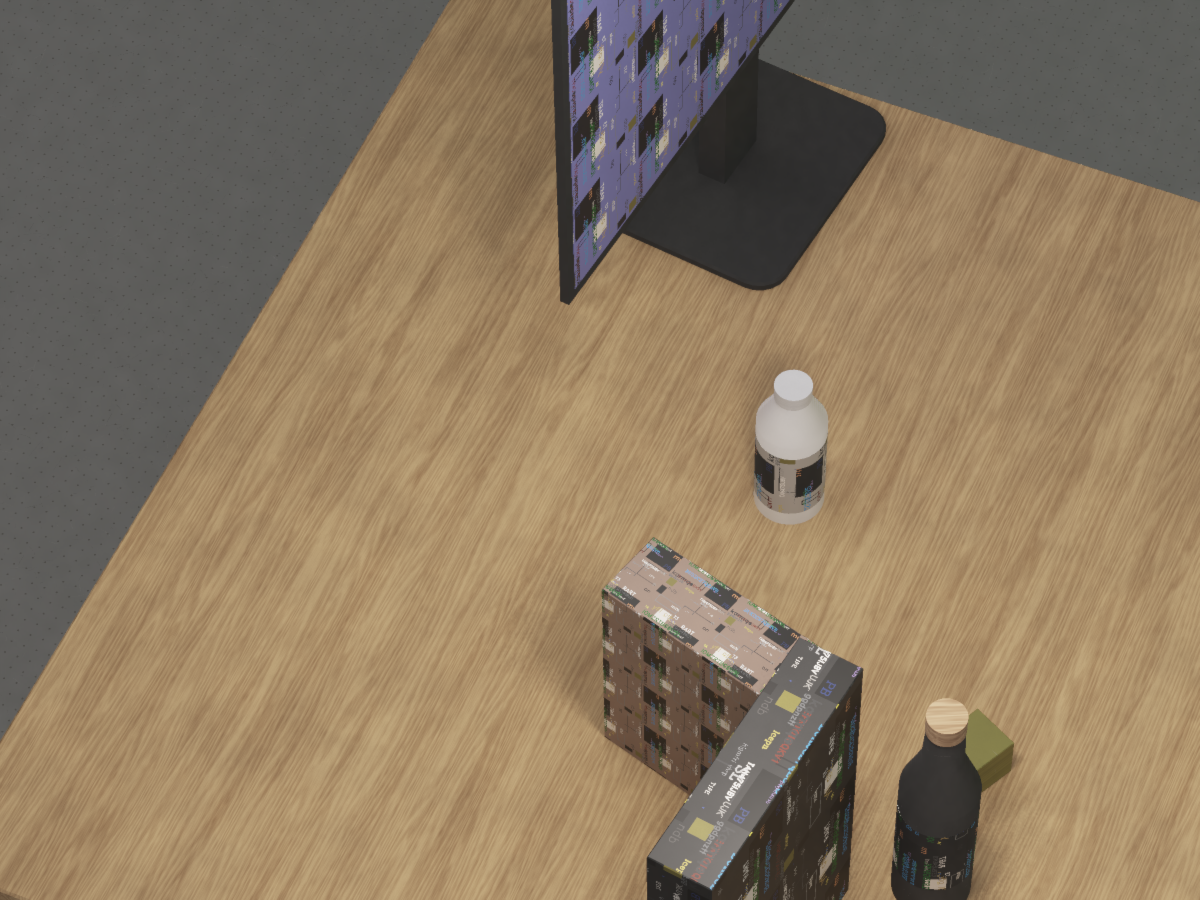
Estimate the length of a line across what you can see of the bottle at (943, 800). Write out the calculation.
Physical size ~ 5.8 cm
Edges: (898, 796), (979, 804)
Apparent size = sqrt((979 - 898)**2 + (804 - 796)**2) = 81 px
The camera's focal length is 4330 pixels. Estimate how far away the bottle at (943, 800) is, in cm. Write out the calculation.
Distance from the camera = focal length * physical size / apparent size = 4330 * 5.8 / 81 = 310.0 cm
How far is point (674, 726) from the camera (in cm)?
322.3
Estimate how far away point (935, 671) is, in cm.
334.8
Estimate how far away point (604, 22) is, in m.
3.19
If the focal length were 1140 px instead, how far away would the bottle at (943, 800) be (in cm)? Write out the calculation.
Distance from the camera = focal length * physical size / apparent size = 1140 * 5.8 / 81 = 81.6 cm
